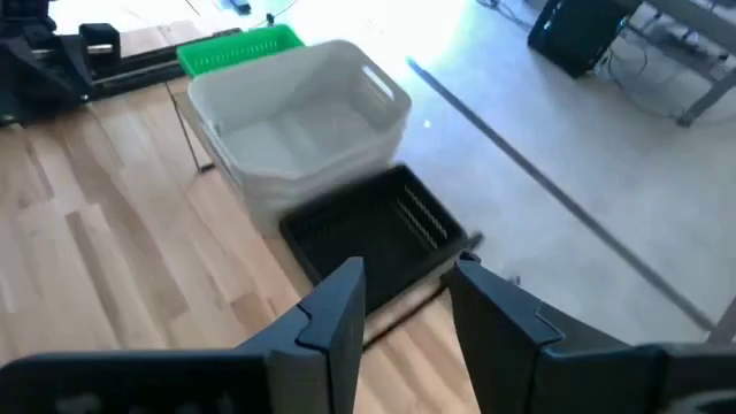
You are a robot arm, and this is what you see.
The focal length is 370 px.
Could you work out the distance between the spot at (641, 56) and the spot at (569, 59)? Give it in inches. Somewhere around 29.1 inches.
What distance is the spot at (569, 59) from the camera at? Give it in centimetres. Estimated at 245.1 centimetres.
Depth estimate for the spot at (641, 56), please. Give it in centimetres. About 272.5 centimetres.
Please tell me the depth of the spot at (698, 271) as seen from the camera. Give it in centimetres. Maybe 171.3 centimetres.
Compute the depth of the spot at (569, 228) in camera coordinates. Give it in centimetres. 174.0 centimetres, roughly.
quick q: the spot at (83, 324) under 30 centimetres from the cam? Nope
